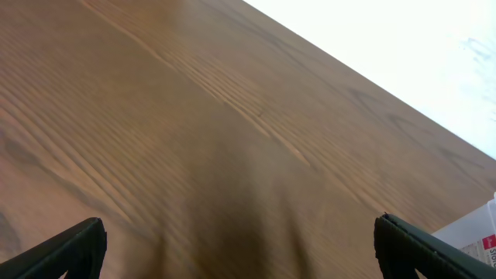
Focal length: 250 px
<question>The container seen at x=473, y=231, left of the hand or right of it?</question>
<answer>right</answer>
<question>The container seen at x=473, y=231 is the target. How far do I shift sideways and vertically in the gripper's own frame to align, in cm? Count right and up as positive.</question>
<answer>(21.6, -11.2)</answer>
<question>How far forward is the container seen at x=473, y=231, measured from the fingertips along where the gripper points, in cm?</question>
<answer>10.7</answer>
